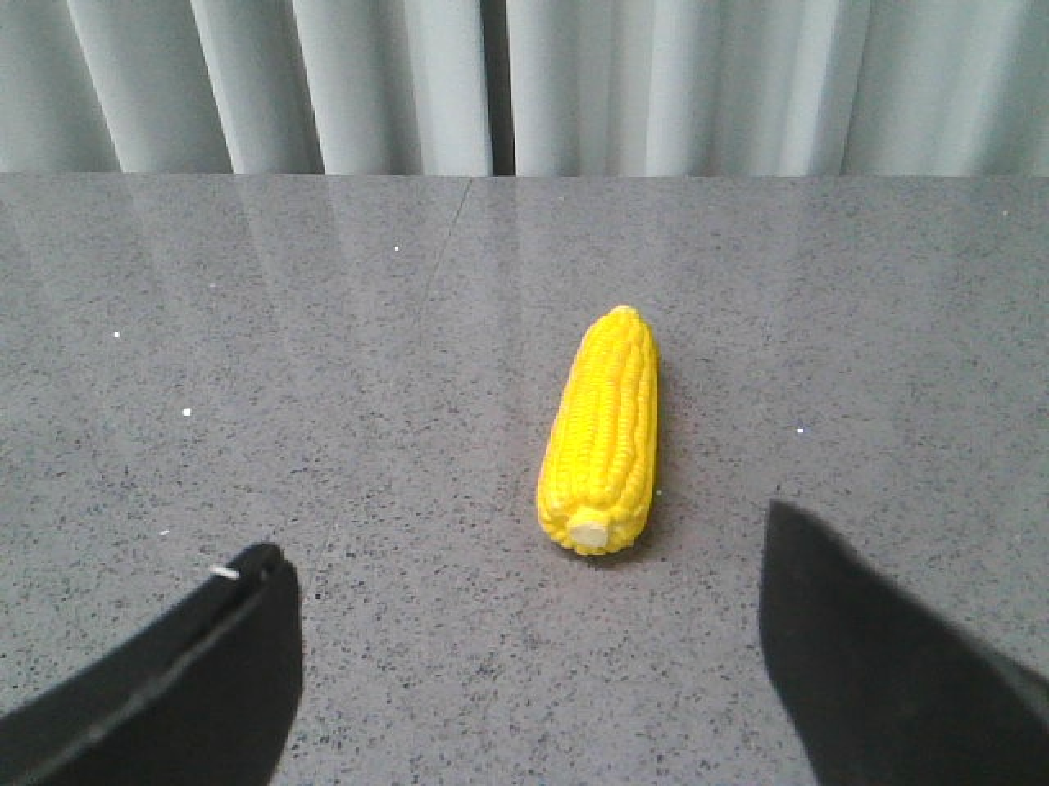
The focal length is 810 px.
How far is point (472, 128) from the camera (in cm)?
69.5
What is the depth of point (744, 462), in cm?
40.6
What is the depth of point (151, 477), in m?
0.413
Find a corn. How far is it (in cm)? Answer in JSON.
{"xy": [599, 462], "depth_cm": 34.2}
